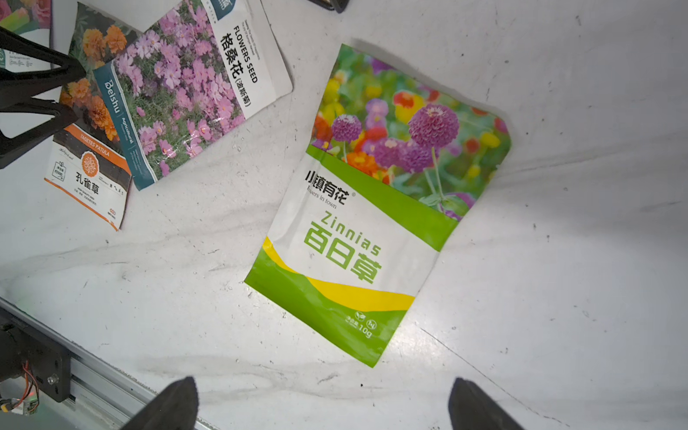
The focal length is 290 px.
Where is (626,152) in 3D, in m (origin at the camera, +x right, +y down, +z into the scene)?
(0.155, -0.031, 0.175)

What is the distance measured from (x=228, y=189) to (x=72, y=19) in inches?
9.59

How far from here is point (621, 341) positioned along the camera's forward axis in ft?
0.591

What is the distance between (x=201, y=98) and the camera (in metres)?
0.252

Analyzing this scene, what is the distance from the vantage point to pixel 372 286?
214mm

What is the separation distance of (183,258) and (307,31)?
21.7 cm

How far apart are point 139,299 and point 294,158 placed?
9.09 inches

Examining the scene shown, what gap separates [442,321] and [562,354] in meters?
0.071

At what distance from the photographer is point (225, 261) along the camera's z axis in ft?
0.851

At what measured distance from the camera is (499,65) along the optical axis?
18.9cm

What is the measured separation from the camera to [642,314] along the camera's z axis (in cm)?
17.7

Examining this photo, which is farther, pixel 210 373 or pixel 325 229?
pixel 210 373

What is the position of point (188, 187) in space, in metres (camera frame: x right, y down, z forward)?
(-0.145, -0.024, 0.264)

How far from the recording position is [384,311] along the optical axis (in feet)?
0.706

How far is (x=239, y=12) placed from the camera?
0.774 feet

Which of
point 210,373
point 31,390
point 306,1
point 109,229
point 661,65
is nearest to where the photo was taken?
point 661,65

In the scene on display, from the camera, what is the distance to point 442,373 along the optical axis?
21.0 cm

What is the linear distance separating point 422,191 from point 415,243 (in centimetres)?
3.3

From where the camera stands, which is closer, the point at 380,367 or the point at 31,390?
the point at 380,367

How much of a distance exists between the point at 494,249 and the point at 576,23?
0.412 ft

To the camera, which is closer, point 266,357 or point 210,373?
point 266,357

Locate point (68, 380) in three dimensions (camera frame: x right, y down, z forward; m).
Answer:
(-0.357, 0.200, 0.343)

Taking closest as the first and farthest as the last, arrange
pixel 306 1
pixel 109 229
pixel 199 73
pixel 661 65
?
1. pixel 661 65
2. pixel 306 1
3. pixel 199 73
4. pixel 109 229
